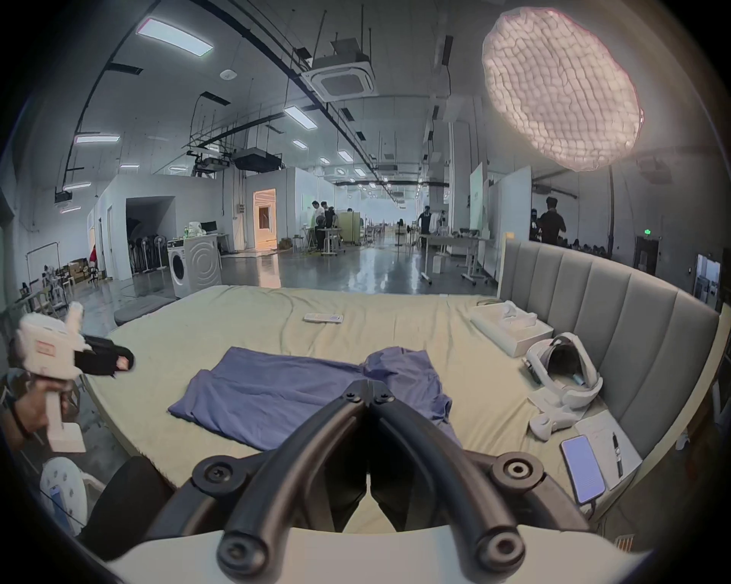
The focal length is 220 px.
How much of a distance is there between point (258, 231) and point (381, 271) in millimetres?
5506

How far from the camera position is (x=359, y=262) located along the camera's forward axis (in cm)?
490.9

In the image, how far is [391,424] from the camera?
7.2 centimetres

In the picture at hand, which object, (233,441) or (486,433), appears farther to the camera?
(486,433)

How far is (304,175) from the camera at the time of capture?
6703 mm

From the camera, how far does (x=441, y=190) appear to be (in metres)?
6.188

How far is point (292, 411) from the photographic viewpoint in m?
0.409

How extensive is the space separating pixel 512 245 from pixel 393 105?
6.990 m

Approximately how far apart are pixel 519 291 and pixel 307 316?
98.1 centimetres

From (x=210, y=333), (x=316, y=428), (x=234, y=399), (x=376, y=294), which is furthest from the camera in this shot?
(x=376, y=294)

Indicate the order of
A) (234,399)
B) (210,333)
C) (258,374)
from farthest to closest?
(210,333)
(258,374)
(234,399)

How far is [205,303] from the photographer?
1.027 metres

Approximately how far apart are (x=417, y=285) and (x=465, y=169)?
4262 millimetres

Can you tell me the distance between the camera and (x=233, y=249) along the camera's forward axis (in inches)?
266.26

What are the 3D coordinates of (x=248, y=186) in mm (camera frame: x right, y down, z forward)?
(-4345, -3941, 6690)

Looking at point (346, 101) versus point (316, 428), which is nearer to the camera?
point (316, 428)

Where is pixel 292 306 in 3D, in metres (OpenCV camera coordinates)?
(-0.353, 0.067, 1.014)

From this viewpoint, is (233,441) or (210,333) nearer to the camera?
(233,441)

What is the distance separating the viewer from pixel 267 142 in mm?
5778

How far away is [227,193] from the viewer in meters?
6.201

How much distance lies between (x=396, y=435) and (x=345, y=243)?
6.978 metres

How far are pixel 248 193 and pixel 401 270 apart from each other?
655.1 cm

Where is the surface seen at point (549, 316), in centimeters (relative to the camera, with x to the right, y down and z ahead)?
(69.3, 9.1, 62.1)
